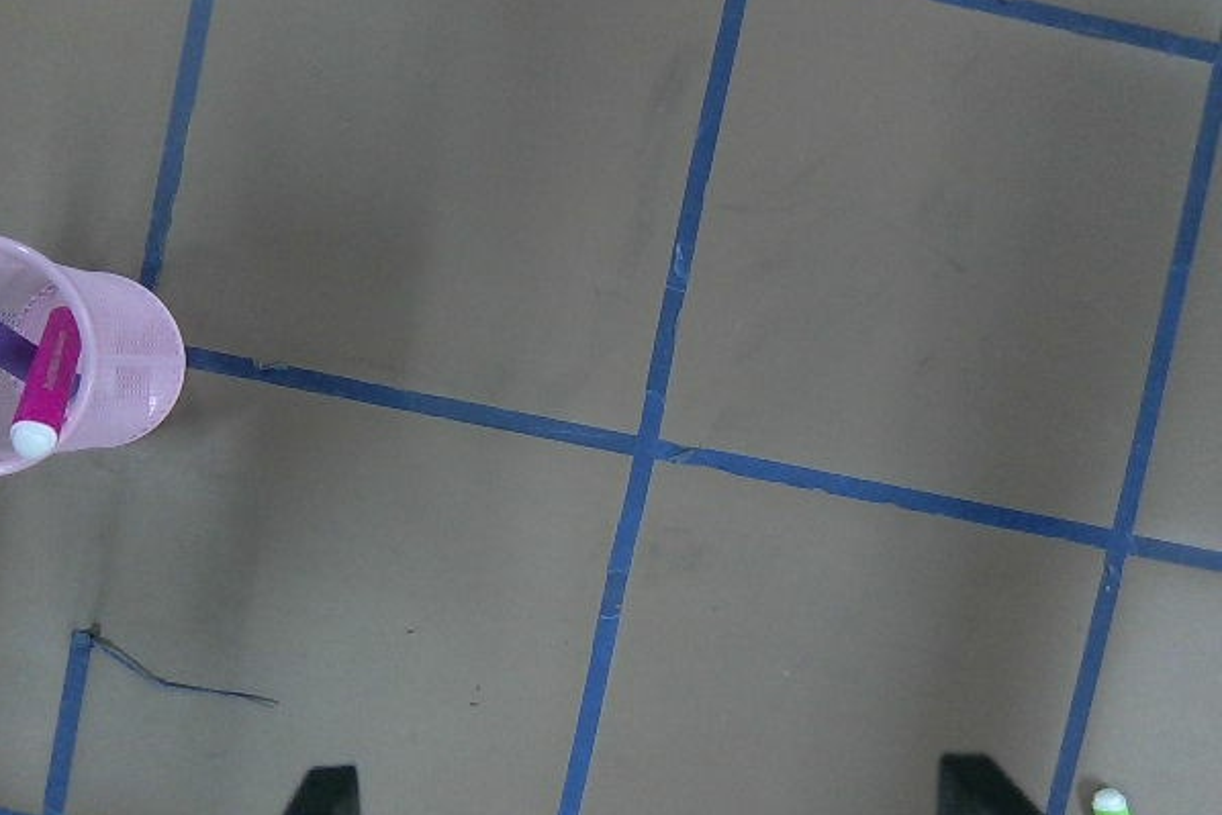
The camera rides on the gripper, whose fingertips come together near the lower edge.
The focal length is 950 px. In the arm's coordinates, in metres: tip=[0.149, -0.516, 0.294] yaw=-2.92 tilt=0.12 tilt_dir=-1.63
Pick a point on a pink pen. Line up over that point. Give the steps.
Pink pen: at (43, 407)
Spot straight below the gripper: (583, 567)
Gap right in the picture ≈ -0.194 m
Gap up in the picture ≈ 0.076 m
Picture right, in the arm's axes = (cos(yaw), sin(yaw)) = (cos(-2.92), sin(-2.92)) = (-0.976, -0.220)
Picture up, in the arm's axes = (-sin(yaw), cos(yaw)) = (0.220, -0.976)
Move = gap right × picture right + gap up × picture up = -0.194 × (-0.976, -0.220) + 0.076 × (0.220, -0.976) = (0.206, -0.031) m
Target = tip + move = (0.149, -0.516) + (0.206, -0.031) = (0.355, -0.547) m
Length of the move = √(0.206² + (-0.031)²) = 0.208 m
Lined up before the move (within 0.02 m)? 0.208 ≥ 0.02, so no
